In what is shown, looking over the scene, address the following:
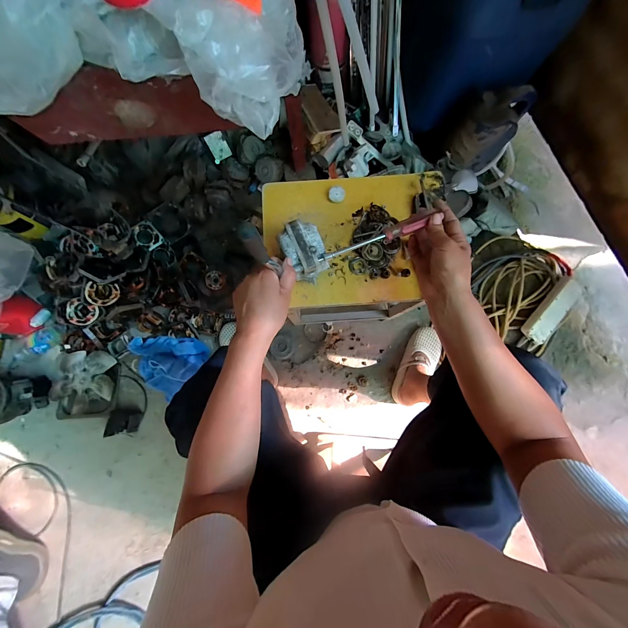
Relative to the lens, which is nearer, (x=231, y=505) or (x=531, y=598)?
(x=531, y=598)

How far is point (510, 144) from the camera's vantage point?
3.276ft

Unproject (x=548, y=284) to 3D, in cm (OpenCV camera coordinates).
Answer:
(75.3, -9.6, 89.4)

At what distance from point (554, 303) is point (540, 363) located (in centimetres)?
60.8

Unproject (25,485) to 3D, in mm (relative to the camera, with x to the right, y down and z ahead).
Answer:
(-848, 503, 818)

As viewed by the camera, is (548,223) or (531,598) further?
(548,223)

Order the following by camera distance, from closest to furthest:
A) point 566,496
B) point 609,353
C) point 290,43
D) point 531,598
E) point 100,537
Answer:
point 531,598
point 566,496
point 290,43
point 100,537
point 609,353

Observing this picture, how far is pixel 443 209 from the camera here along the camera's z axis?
401mm

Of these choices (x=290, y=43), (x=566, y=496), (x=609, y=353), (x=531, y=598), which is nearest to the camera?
(x=531, y=598)

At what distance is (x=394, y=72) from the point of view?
2.711ft

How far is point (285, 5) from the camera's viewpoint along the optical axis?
0.31 meters

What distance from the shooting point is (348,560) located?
0.27 m

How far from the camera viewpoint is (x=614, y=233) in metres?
0.78

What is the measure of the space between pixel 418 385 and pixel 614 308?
82.3 cm

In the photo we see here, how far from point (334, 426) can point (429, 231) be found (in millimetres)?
660

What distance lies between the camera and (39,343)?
845mm

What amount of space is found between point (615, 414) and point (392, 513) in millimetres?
981

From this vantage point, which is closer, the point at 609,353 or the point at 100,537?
the point at 100,537

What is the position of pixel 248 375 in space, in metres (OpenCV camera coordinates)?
(-0.084, 0.080, 0.360)

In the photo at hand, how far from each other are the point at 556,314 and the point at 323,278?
2.732ft

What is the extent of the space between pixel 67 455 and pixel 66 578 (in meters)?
0.32

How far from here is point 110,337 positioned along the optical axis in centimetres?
84.0

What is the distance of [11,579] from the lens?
2.299ft
